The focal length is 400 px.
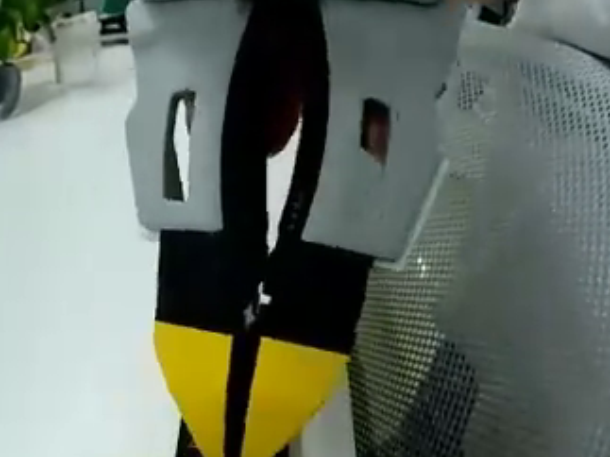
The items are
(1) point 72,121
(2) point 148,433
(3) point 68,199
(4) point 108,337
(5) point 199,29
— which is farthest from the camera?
(1) point 72,121

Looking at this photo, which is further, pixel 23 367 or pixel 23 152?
pixel 23 152

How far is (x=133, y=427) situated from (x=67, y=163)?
29.8 cm

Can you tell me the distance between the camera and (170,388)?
104 millimetres

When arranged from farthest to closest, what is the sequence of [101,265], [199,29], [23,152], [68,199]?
[23,152]
[68,199]
[101,265]
[199,29]

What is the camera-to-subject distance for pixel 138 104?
0.098 meters

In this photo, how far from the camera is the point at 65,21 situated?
53.8 centimetres

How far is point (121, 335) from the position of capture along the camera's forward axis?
0.558ft

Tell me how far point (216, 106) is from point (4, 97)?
23.23 inches

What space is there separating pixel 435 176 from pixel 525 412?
104 mm

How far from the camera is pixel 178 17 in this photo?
9.0 cm

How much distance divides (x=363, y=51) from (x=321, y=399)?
8.9 centimetres

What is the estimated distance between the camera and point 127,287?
198 millimetres

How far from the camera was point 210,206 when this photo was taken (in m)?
0.099

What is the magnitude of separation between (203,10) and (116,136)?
1.181 feet

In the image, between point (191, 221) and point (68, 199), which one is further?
point (68, 199)

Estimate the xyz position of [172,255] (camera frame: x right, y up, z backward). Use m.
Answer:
(-0.035, -0.007, -0.101)

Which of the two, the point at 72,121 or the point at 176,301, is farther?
the point at 72,121

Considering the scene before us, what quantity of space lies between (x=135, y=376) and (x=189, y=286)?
0.267ft

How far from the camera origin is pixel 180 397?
0.343 feet

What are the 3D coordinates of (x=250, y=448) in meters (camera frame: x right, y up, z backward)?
(-0.015, -0.066, -0.107)

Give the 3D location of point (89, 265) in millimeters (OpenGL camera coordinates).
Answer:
(-126, -20, -211)

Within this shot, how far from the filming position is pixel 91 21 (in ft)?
1.851
